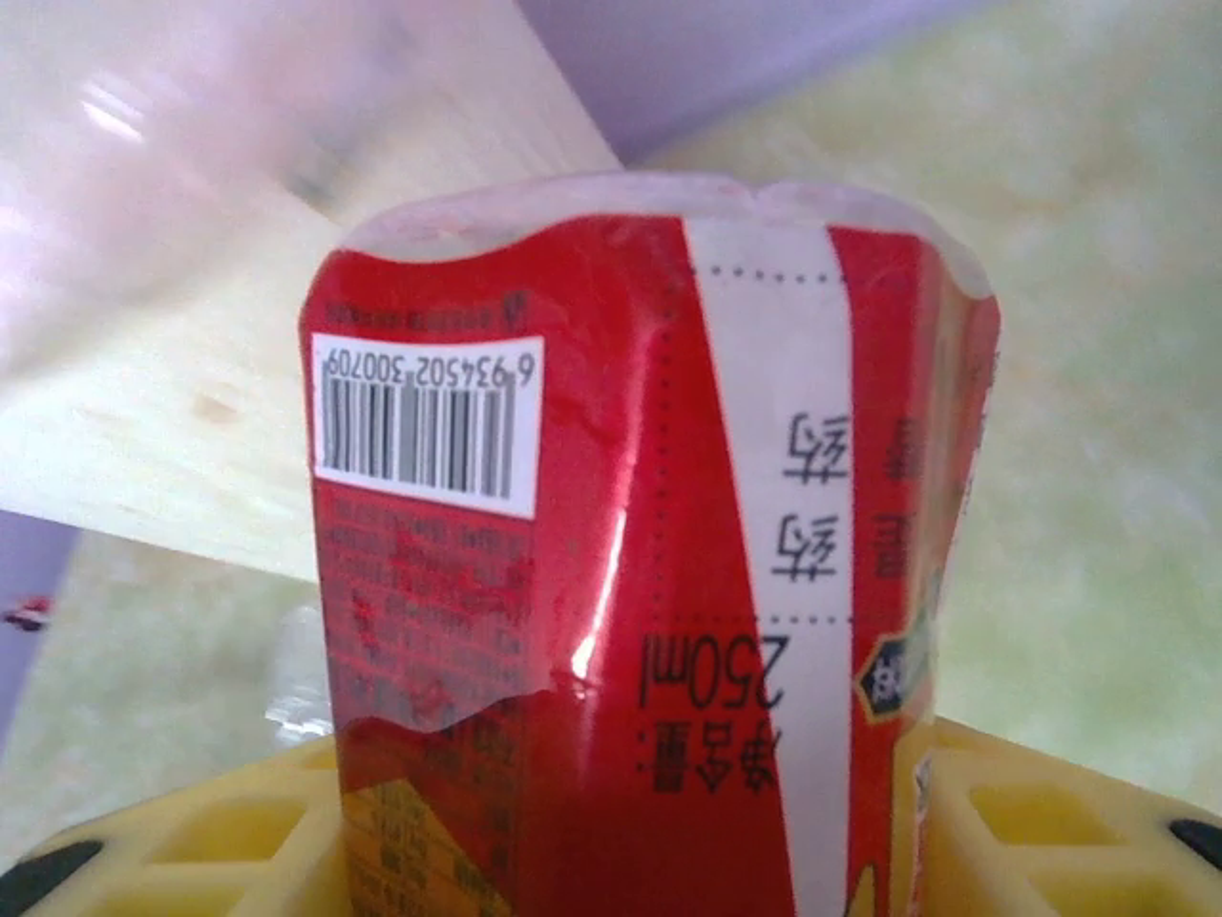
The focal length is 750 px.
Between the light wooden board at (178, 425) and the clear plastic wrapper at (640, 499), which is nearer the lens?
clear plastic wrapper
